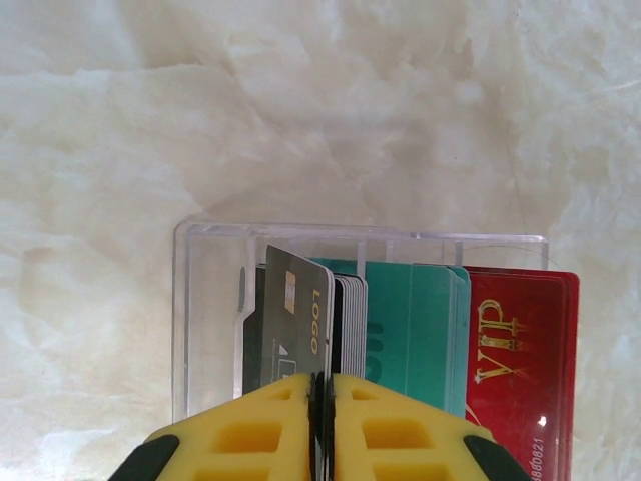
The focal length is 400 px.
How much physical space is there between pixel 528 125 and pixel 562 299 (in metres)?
0.13

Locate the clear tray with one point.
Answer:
(361, 232)

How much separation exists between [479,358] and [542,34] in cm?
19.1

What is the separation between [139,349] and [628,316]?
0.976ft

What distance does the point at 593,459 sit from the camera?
253 millimetres

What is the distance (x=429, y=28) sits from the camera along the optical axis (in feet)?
0.62

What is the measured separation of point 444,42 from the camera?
192 mm

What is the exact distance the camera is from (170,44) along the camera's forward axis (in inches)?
5.66

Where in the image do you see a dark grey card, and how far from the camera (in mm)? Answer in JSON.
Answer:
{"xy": [290, 321], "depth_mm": 116}

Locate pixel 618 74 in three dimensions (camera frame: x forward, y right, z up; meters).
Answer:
(0.247, 0.188, 0.108)

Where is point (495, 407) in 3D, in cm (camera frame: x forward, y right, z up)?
(13.3, 5.9, -5.5)

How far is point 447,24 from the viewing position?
0.631 ft

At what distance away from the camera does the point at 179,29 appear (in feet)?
0.47

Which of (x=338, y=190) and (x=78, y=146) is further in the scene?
(x=338, y=190)

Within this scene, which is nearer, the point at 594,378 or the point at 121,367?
the point at 121,367

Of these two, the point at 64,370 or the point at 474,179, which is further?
the point at 474,179

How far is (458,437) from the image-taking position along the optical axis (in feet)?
0.20

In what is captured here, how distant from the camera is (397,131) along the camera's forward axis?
0.602ft

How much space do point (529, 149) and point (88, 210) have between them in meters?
0.22
